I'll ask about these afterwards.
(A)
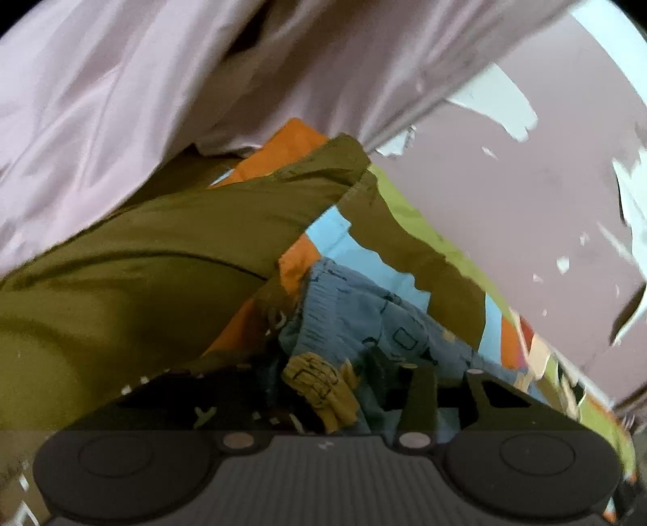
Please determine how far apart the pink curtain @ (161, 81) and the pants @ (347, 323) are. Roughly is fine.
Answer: In the real scene, the pink curtain @ (161, 81) and the pants @ (347, 323) are separated by 18 cm, point to point.
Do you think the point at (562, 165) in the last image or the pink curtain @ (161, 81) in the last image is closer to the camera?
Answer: Comparing the point at (562, 165) in the last image and the pink curtain @ (161, 81) in the last image, the smaller distance from the camera belongs to the pink curtain @ (161, 81) in the last image.
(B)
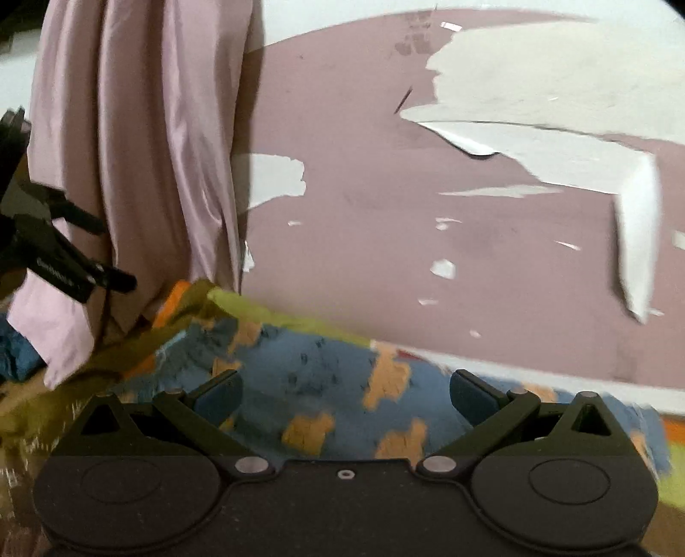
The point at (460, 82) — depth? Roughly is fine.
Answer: The depth of the point at (460, 82) is 26 cm.
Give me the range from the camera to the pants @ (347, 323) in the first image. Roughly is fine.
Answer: The pants @ (347, 323) in the first image lies at roughly 17 cm from the camera.
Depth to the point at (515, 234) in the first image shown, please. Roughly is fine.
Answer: The point at (515, 234) in the first image shown has a depth from the camera of 37 cm.
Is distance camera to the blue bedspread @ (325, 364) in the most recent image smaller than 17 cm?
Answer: nope
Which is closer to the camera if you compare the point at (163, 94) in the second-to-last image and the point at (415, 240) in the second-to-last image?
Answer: Out of the point at (163, 94) in the second-to-last image and the point at (415, 240) in the second-to-last image, closest to the camera is the point at (163, 94) in the second-to-last image.
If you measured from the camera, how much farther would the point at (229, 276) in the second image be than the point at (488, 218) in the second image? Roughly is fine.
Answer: The depth of the point at (229, 276) in the second image exceeds that of the point at (488, 218) in the second image by 21 cm.
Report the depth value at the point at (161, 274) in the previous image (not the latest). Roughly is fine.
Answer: In camera coordinates, the point at (161, 274) in the previous image (not the latest) has a depth of 14 cm.
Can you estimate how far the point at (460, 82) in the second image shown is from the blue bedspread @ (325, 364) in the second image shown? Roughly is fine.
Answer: A straight line from the blue bedspread @ (325, 364) in the second image shown to the point at (460, 82) in the second image shown would be 35 cm long.
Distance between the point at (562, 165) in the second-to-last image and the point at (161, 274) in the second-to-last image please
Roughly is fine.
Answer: The distance from the point at (562, 165) in the second-to-last image to the point at (161, 274) in the second-to-last image is 46 cm.
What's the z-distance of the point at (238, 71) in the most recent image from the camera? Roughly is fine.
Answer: The range from the camera to the point at (238, 71) in the most recent image is 33 cm.
